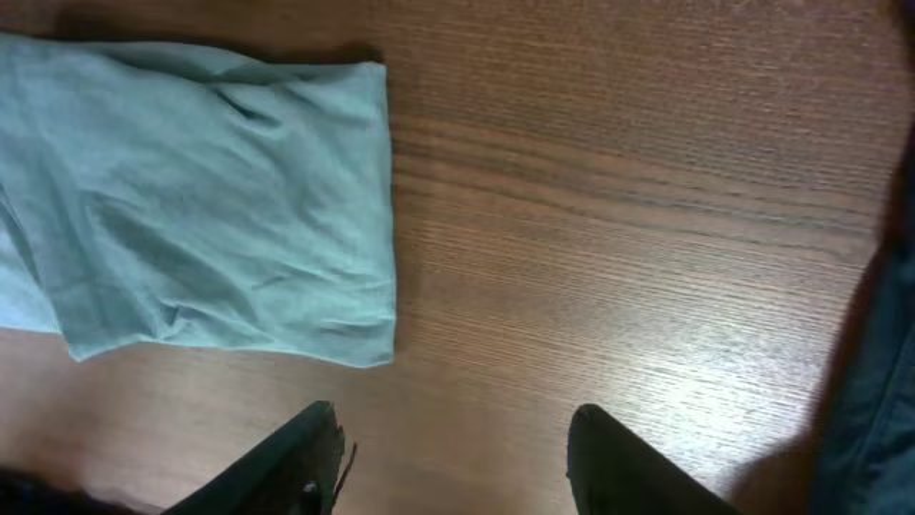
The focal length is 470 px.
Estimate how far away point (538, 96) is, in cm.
20.0
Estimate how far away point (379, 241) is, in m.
0.228
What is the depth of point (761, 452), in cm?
23.8
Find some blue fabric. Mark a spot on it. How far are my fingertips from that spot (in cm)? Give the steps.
Where the fingertips would meet: at (452, 426), depth ≈ 9.5 cm
Blue fabric: at (195, 158), depth ≈ 23.0 cm
Ahead = object depth - fingertip depth = 23.0 - 9.5 = 13.5 cm
Right of the fingertips ≈ -12.8 cm
Down from the fingertips ≈ -8.4 cm
Straight-line distance = √(ahead² + right² + down²) = √(13.5² + (-12.8)² + (-8.4)²) = 20.4 cm
